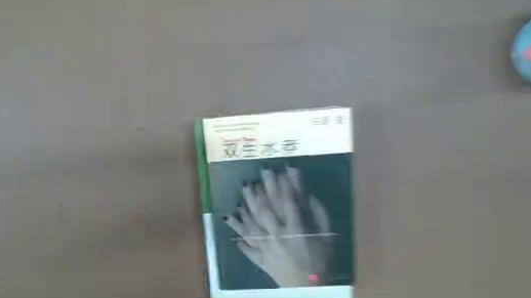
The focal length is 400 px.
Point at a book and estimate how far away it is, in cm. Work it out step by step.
Position in the image: (275, 169)
Opposite edges: (203, 213), (353, 206)
Apparent size = √((353 - 203)² + (213 - 206)²) = 150 px
Actual size ≈ 17.7 cm
Distance = focal length × actual size / apparent size = 400 × 17.7 / 150 = 47.2 cm
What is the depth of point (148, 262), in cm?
54.2
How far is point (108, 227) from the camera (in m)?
0.54
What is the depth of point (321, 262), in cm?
47.6
